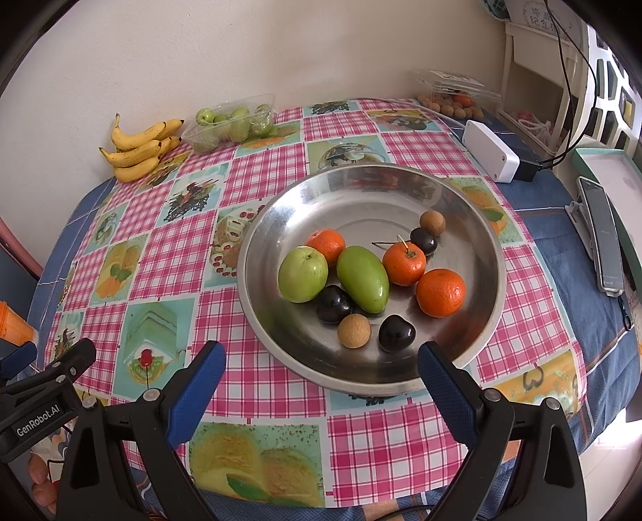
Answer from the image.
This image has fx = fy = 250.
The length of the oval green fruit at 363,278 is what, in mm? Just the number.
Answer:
53
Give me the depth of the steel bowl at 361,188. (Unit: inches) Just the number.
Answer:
10
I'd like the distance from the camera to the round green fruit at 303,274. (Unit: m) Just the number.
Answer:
0.17
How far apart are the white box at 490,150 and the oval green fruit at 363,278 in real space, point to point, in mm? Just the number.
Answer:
278
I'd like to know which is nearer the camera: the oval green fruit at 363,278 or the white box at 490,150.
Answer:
oval green fruit
